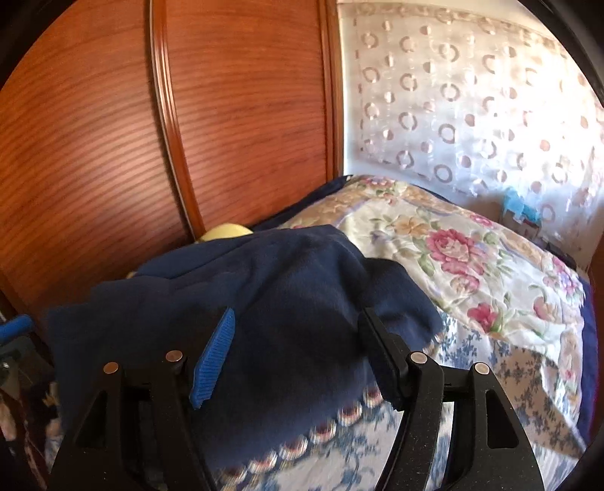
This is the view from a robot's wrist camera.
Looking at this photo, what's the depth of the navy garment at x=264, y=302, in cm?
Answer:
About 13.2 cm.
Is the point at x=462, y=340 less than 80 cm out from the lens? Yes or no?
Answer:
yes
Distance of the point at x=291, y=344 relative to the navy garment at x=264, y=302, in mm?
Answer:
About 32 mm apart.
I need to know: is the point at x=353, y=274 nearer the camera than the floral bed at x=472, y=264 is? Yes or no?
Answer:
yes
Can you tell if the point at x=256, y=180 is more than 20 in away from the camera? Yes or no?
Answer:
yes
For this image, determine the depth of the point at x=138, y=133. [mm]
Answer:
Looks like 453 mm.
